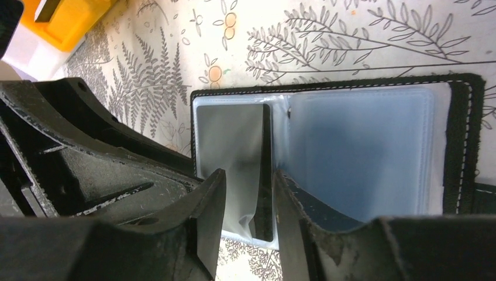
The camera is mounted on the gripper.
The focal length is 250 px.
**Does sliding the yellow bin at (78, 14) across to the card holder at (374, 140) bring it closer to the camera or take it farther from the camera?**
closer

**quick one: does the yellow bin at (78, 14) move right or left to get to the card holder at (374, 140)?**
right

